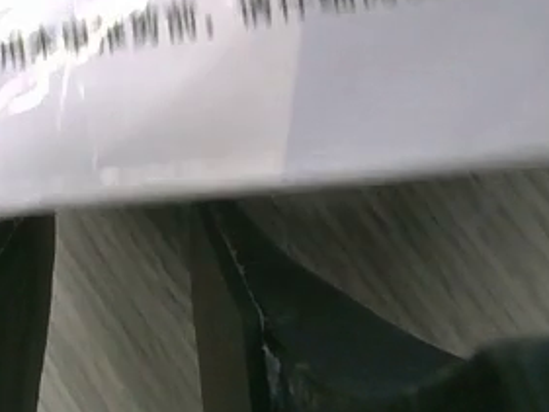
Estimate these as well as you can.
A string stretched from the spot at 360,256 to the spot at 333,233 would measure 0.6 centimetres.
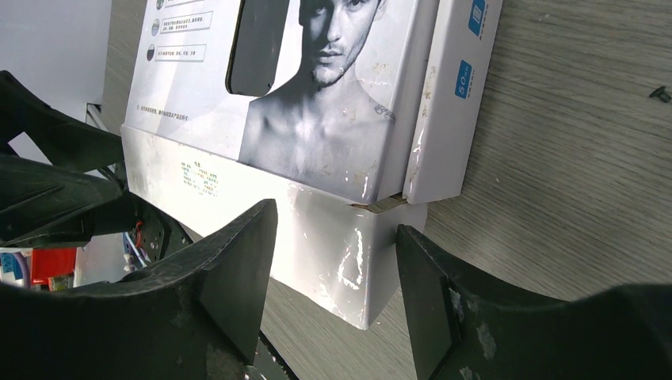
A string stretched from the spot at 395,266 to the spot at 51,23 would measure 71.1 centimetres.
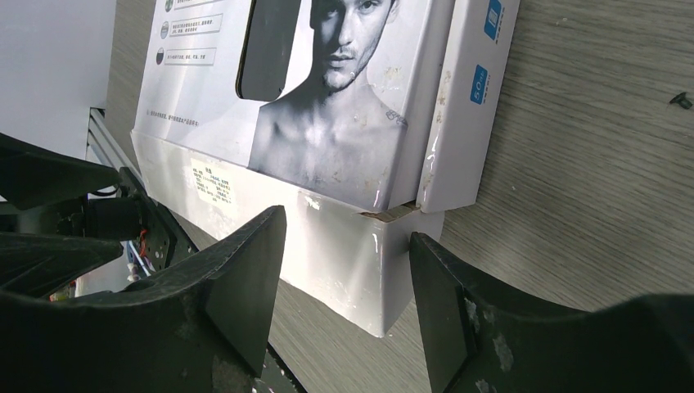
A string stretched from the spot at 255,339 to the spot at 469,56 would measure 13.1 centimetres.
